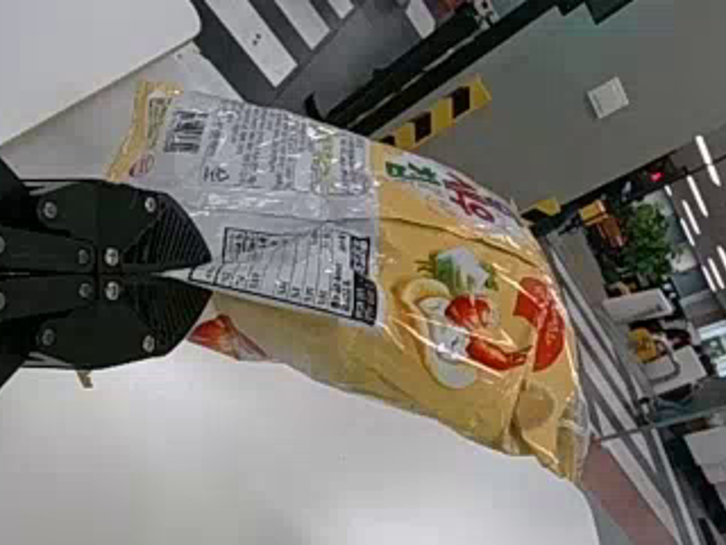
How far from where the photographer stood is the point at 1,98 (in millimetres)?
290

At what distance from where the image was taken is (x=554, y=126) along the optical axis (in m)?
2.04

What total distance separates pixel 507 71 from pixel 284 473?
6.347 ft

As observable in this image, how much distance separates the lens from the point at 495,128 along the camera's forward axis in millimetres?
2094

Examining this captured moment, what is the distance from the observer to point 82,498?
1.030 feet

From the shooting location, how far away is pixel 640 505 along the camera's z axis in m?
4.71

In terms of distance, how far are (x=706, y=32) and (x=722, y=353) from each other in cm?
914.4

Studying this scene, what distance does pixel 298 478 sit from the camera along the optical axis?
448 millimetres

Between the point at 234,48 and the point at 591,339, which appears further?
the point at 591,339

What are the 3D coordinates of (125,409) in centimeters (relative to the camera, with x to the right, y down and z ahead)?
(-17.2, 10.0, 35.7)

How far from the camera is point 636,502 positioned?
4.56 metres

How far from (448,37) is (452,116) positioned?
1.014 feet

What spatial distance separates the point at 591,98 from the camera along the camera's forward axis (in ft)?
6.40

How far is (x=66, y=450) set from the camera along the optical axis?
1.043 ft

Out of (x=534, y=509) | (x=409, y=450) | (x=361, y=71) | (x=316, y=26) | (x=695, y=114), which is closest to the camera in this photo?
(x=409, y=450)

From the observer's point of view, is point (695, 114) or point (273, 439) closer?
point (273, 439)

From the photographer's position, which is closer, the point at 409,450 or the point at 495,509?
the point at 409,450

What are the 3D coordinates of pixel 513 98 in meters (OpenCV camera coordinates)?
(0.620, -0.715, 2.017)

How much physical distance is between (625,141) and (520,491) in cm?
174.6

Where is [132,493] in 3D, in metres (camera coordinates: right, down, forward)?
(-0.159, 0.153, 0.339)

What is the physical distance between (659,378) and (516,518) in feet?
31.91

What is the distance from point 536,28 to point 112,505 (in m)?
2.16

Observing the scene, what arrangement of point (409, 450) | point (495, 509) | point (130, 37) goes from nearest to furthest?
point (130, 37)
point (409, 450)
point (495, 509)
